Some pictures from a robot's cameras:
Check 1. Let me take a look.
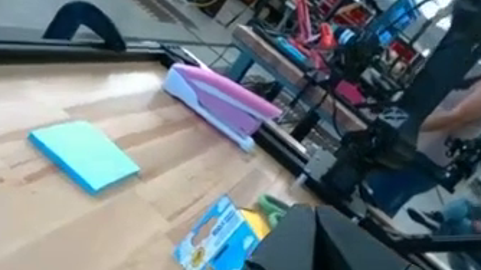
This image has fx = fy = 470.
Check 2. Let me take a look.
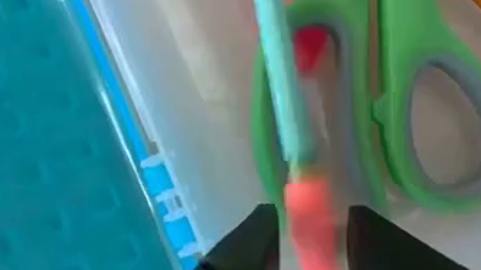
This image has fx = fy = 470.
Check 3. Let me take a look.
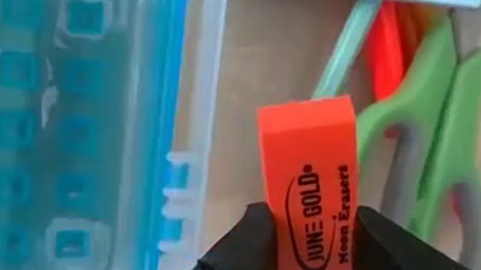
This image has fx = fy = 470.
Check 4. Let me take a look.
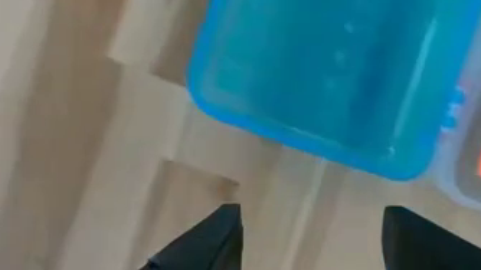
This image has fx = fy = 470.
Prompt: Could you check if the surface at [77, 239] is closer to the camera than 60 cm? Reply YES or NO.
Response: YES.

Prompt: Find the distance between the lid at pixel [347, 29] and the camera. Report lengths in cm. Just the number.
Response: 27.0

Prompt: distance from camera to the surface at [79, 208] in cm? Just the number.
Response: 25.7

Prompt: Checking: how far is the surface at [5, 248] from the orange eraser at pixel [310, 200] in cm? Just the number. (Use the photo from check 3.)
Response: 10.4

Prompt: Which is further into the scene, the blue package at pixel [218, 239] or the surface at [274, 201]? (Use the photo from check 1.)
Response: surface at [274, 201]

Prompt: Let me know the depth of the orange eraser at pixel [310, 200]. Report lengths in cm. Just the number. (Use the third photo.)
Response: 9.1

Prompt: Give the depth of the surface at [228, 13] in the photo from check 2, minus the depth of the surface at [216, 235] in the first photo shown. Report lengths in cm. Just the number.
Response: -23.4

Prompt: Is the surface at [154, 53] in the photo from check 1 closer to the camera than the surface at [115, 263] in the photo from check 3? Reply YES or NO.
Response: NO.

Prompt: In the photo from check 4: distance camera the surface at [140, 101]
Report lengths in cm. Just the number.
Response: 26.0

